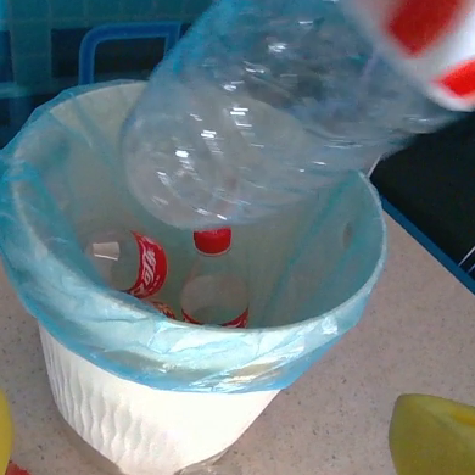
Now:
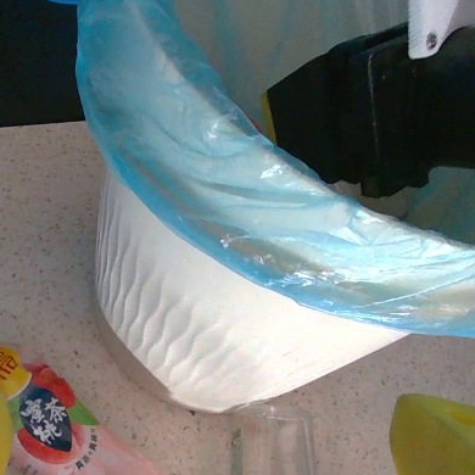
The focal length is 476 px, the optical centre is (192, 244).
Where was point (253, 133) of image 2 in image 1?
[91, 282]
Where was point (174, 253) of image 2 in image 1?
[78, 358]
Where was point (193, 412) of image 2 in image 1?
out of view
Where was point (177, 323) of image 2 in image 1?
[99, 408]
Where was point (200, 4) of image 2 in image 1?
[90, 168]
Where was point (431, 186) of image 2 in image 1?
[290, 270]
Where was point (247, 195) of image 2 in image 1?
[97, 320]
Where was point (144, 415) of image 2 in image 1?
out of view
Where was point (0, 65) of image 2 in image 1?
out of view
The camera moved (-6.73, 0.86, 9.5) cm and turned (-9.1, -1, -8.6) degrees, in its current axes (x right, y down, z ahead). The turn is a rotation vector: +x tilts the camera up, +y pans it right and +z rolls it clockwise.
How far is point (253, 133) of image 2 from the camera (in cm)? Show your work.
Match in image 1: (91, 282)
Lens distortion: small
Without the rotation = (91, 282) rotated by (9.1, 1, 8.6) degrees = (101, 192)
Disparity in x = 101 − 253 = -152 px
Pixels from centre = 101 − 192 = -91 px
Depth = (focal length × move right − pixels from centre × move ahead) ÷ disparity = (476 × (-6.73) − (-91) × 9.5) ÷ (-152) = (-3203.48 − (-864.5)) ÷ (-152) = -2338.98 ÷ (-152) = 15.4 cm
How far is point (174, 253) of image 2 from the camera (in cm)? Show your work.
Match in image 1: (78, 358)
Lens distortion: small
Without the rotation = (78, 358) rotated by (9.1, 1, 8.6) degrees = (79, 263)
Disparity in x = 79 − 174 = -95 px
Pixels from centre = 79 − 192 = -113 px
Depth = (focal length × move right − pixels from centre × move ahead) ÷ disparity = (476 × (-6.73) − (-113) × 9.5) ÷ (-95) = (-3203.48 − (-1073.5)) ÷ (-95) = -2129.98 ÷ (-95) = 22.4 cm
